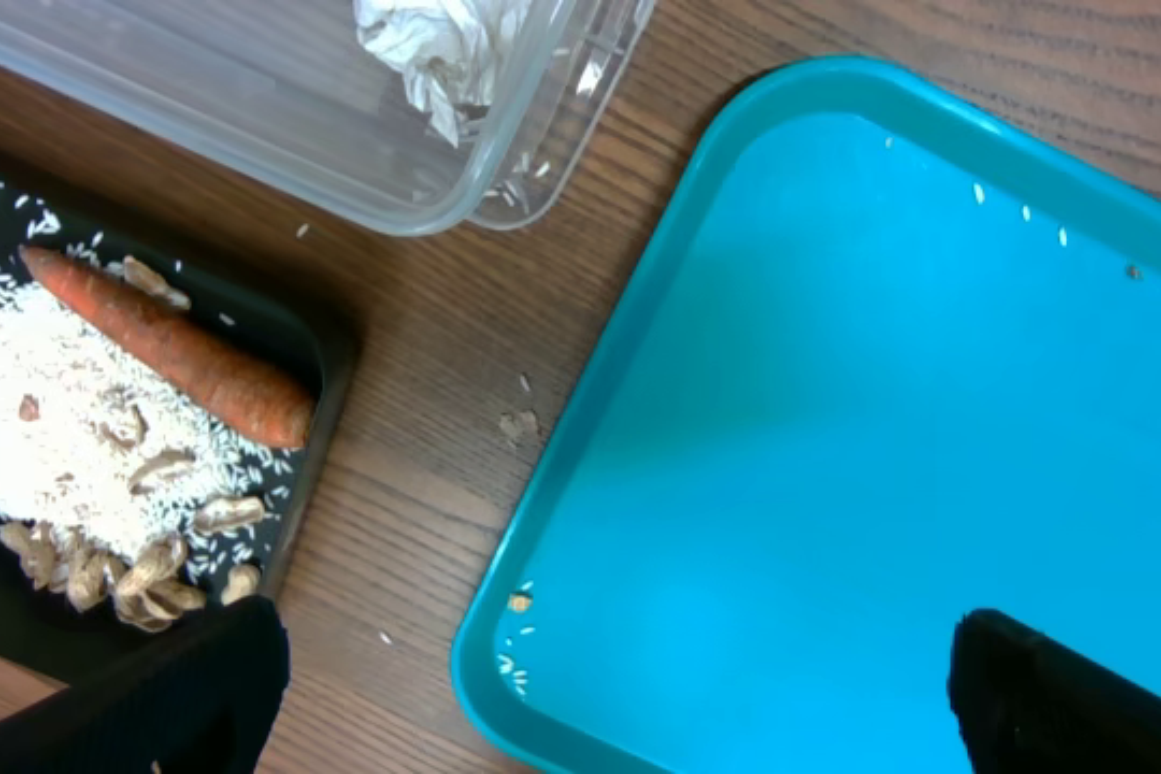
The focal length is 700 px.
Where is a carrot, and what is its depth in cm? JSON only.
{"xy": [168, 355], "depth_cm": 25.4}
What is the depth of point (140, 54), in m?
0.25
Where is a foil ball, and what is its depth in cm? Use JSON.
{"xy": [439, 54], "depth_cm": 19.9}
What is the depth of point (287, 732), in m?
0.33
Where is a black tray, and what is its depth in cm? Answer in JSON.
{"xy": [332, 355], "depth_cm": 26.0}
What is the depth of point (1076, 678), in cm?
7.2
